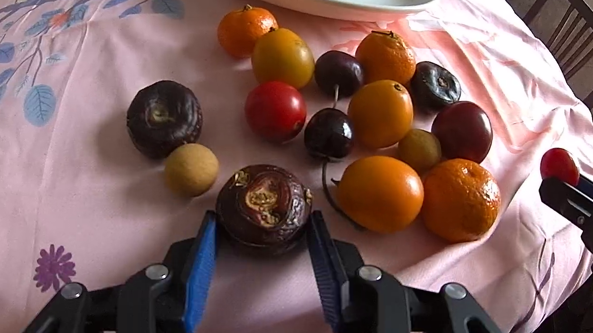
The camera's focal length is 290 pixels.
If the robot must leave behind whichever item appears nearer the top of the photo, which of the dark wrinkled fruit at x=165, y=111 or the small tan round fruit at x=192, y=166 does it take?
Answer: the small tan round fruit
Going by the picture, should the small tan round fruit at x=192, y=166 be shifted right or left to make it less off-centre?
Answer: right
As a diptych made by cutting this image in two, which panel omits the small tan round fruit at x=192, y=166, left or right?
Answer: right
